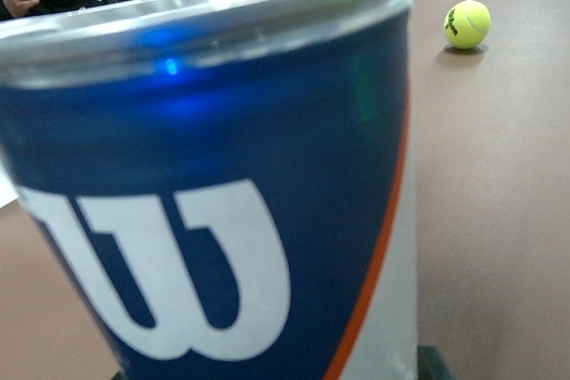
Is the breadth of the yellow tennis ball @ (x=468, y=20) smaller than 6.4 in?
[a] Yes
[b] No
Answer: [a] Yes
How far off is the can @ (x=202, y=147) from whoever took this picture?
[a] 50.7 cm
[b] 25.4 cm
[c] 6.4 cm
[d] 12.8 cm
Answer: [c] 6.4 cm
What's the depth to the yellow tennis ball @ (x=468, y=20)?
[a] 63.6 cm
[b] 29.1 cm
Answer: [a] 63.6 cm
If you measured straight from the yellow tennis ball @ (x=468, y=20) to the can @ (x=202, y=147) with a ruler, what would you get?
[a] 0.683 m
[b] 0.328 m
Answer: [a] 0.683 m
